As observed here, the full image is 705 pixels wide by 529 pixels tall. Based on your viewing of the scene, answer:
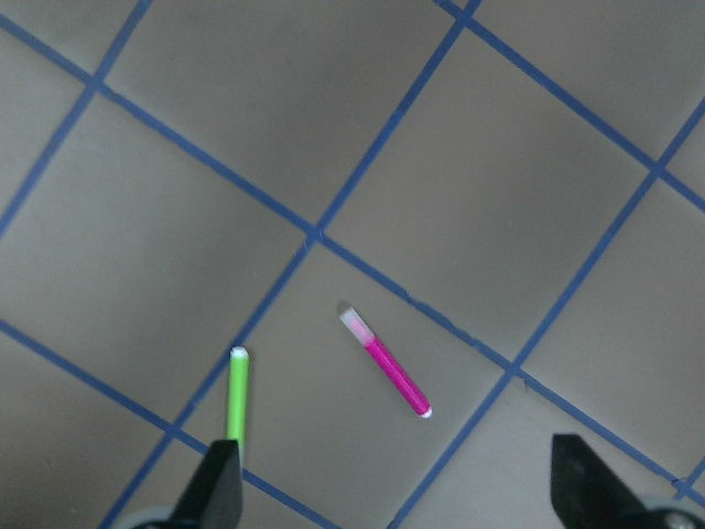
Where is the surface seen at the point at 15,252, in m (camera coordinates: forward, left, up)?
(0.470, 0.312, 0.011)

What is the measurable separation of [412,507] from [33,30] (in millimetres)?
573

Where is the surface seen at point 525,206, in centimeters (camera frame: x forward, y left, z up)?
(48.8, -16.3, 5.5)

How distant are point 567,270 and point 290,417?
12.09 inches

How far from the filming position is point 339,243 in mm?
484

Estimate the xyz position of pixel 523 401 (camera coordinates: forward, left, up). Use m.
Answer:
(0.514, -0.170, -0.138)

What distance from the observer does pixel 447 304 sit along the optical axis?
49.7 centimetres

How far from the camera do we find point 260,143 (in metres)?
0.468

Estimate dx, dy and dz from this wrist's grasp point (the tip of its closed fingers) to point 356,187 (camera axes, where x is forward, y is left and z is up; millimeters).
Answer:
(318, 10, 129)

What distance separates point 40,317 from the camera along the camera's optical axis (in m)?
0.480

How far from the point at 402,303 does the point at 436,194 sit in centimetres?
10.9

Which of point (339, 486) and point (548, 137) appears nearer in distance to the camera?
point (548, 137)

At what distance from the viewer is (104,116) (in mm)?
458

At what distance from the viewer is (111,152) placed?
0.463 meters

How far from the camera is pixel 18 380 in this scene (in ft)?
1.595

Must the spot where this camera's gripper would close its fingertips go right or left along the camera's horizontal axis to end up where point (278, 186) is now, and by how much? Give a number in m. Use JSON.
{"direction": "left", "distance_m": 0.083}

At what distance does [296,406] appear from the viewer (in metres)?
0.504

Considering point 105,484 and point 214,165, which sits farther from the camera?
point 105,484

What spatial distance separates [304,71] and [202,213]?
0.523ft

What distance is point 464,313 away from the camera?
49.9 cm

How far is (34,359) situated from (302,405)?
0.845 ft

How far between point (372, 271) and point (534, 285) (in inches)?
6.25

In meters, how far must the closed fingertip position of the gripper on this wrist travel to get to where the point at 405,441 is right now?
0.377

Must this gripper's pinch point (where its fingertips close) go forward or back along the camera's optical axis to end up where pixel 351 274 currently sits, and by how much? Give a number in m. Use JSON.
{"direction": "forward", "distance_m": 0.329}
